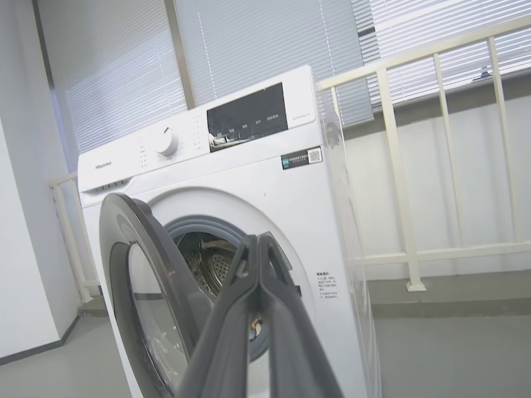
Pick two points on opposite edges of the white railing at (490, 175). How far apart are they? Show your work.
True size ≈ 78.2 cm
Edges: (454, 36), (510, 252)
Size in the image = √((510 − 454)² + (252 − 36)²) = 223 px
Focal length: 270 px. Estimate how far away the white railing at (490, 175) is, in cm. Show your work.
Depth = focal length × true size / size in the image = 270 × 78.2 / 223 = 94.7 cm
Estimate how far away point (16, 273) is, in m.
1.35
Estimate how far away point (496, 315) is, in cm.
90.9
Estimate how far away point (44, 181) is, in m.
1.61
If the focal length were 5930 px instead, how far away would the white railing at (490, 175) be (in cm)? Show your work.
Depth = focal length × true size / size in the image = 5930 × 78.2 / 223 = 2079.5 cm
